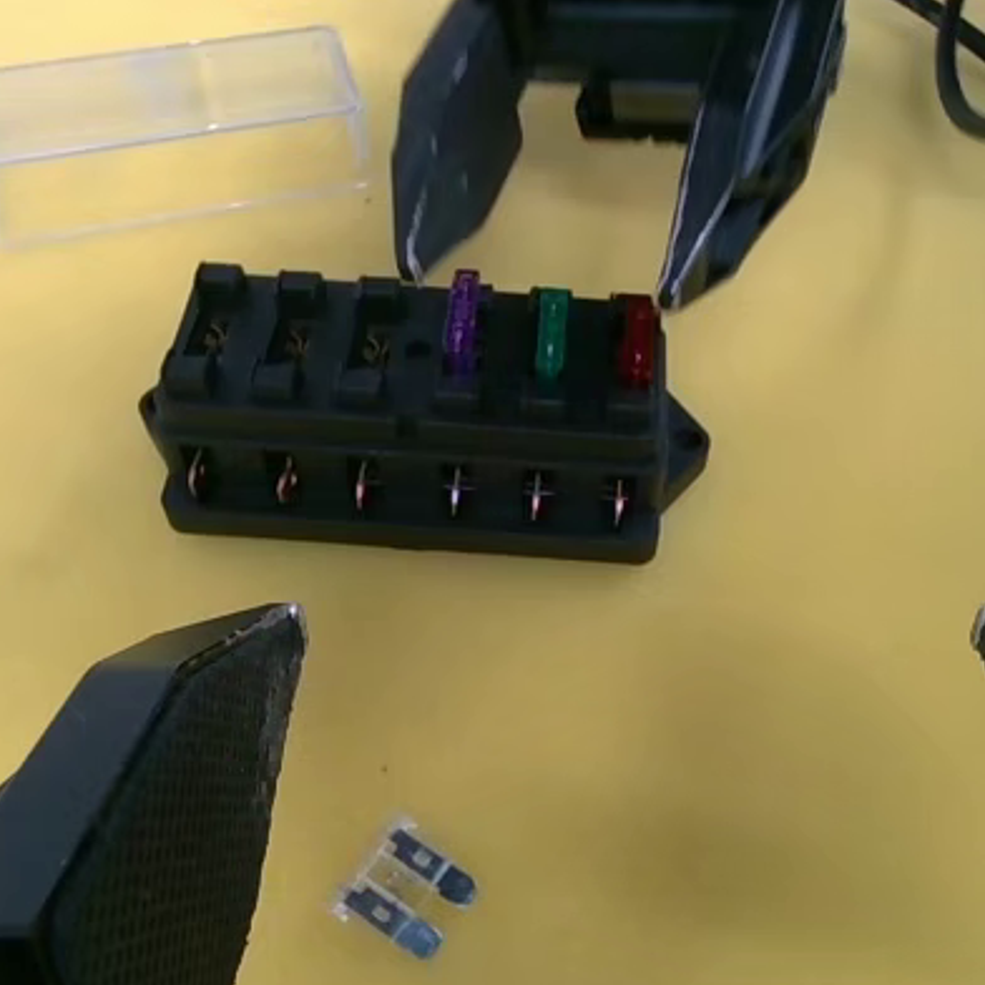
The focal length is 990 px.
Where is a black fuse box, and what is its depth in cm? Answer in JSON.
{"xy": [466, 415], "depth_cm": 17.6}
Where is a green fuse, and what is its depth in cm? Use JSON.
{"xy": [551, 297], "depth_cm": 18.0}
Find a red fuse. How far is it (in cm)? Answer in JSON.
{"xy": [639, 335], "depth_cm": 17.8}
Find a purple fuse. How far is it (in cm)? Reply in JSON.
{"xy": [461, 332], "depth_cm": 17.9}
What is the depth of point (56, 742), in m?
0.068
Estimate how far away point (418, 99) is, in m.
0.191
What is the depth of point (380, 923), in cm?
15.3
